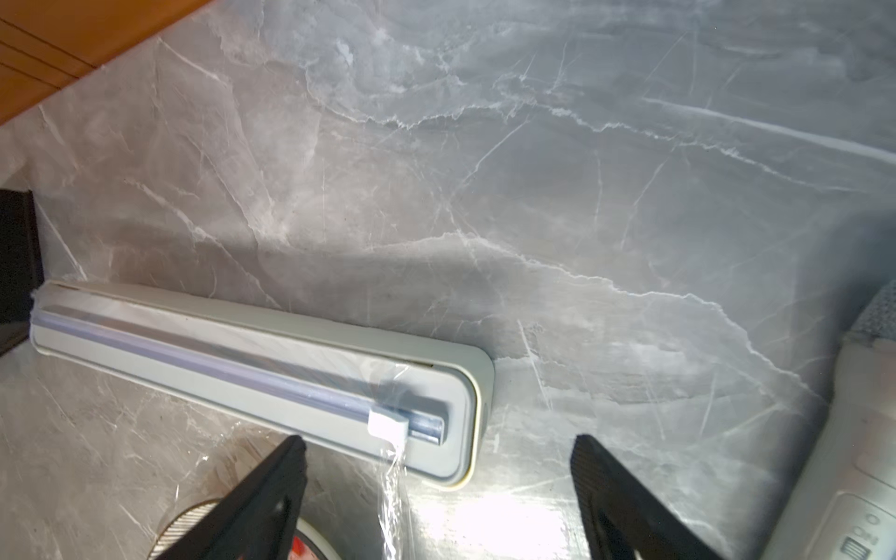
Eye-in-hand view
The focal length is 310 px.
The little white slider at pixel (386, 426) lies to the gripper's left.
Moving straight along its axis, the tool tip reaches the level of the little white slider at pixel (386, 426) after 0.040 meters.
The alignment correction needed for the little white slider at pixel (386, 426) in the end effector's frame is 0.026 meters to the left and 0.040 meters down.
